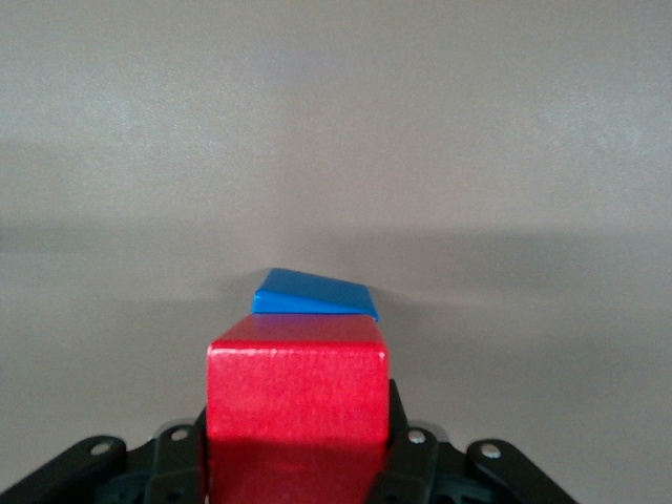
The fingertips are 5.2 centimeters off the table.
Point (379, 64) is 0.0 centimeters above the table.
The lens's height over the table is 20.4 centimeters.
